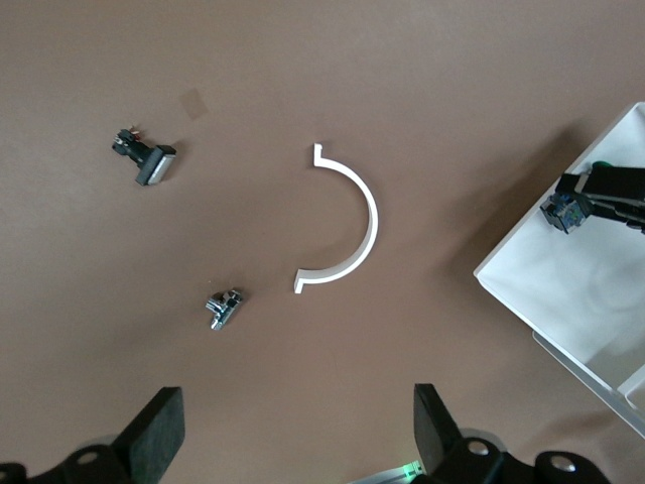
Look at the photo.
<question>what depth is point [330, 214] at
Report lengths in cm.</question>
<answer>50.3cm</answer>
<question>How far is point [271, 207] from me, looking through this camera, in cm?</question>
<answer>49.4cm</answer>
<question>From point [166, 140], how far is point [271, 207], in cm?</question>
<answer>14.6cm</answer>
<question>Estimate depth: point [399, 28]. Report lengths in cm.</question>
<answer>43.7cm</answer>
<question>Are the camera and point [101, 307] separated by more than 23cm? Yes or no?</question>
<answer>yes</answer>
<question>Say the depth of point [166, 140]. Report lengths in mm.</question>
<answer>459mm</answer>
